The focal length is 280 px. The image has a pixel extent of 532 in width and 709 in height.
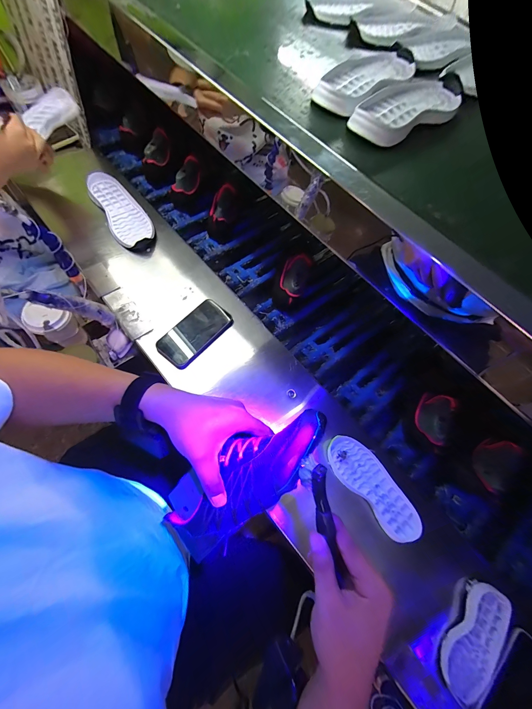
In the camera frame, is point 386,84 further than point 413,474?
No

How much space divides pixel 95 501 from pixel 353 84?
69.9 cm

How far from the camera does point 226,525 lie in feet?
1.035

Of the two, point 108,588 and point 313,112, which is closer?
point 108,588

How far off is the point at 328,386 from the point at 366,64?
614 millimetres

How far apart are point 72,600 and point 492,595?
614mm

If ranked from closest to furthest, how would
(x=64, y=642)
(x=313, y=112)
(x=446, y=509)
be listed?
(x=64, y=642), (x=313, y=112), (x=446, y=509)

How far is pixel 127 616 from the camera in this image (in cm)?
27.3

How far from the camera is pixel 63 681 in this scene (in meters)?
0.193

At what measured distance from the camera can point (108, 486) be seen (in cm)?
38.1

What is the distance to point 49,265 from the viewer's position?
0.799 m

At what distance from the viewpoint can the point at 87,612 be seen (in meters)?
0.234

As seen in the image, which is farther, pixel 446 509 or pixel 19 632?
pixel 446 509

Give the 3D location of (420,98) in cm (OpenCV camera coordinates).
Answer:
(26.2, -43.4, 47.5)

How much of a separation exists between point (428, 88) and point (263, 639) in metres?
1.033

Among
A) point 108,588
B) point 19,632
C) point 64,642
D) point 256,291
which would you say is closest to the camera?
point 19,632

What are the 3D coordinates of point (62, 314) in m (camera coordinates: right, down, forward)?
(-0.439, -0.086, 0.604)

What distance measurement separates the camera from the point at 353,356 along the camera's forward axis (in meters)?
0.693

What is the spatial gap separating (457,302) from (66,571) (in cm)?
65.0

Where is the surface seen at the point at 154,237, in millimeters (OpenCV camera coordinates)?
(-282, -295, 706)

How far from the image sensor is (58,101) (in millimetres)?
626

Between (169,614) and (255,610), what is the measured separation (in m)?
0.288

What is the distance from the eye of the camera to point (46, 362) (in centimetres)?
33.2
